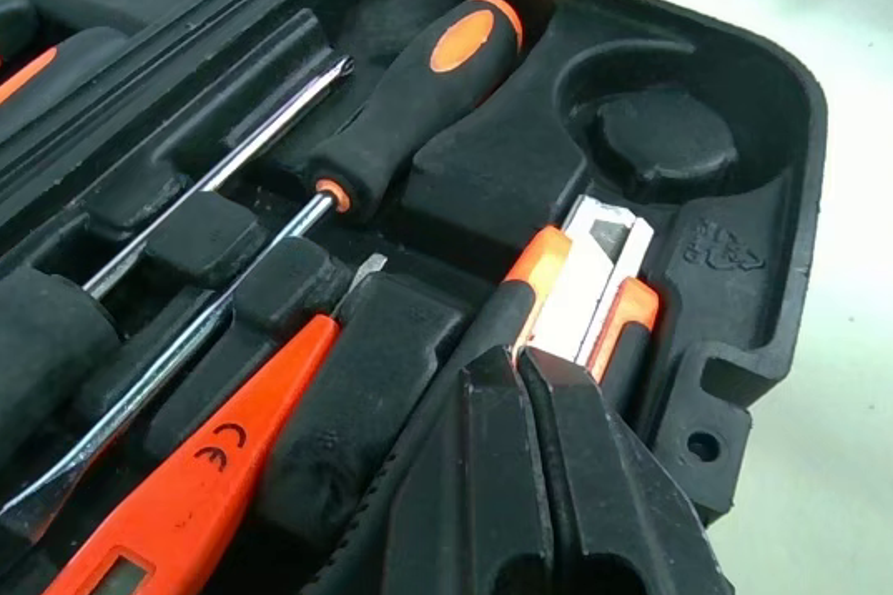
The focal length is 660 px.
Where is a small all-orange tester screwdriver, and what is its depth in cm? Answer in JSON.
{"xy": [180, 517], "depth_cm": 9.6}
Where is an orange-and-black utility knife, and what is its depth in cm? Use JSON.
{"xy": [596, 293], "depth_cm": 12.2}
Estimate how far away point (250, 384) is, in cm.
11.0
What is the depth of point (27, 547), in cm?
9.9
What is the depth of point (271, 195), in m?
0.150
